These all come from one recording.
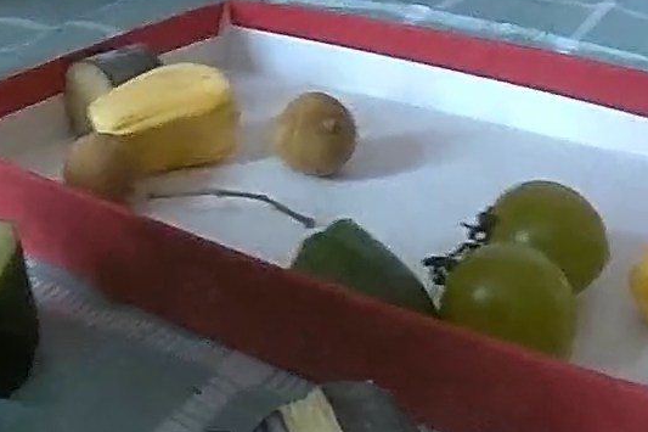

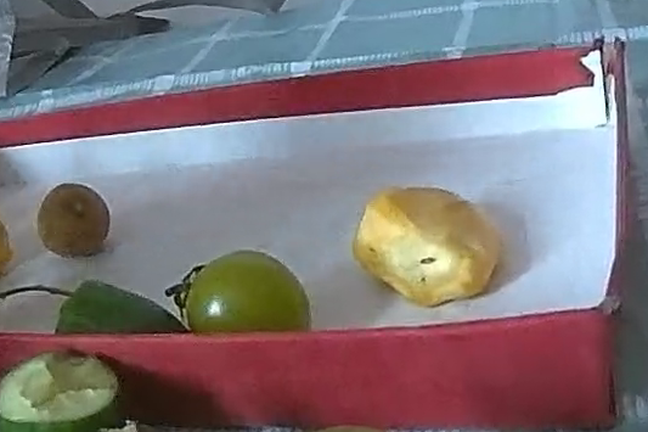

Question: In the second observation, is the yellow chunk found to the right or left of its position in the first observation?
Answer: Right

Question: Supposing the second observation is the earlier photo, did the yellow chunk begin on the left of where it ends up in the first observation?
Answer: No

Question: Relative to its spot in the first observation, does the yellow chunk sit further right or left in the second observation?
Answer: Right

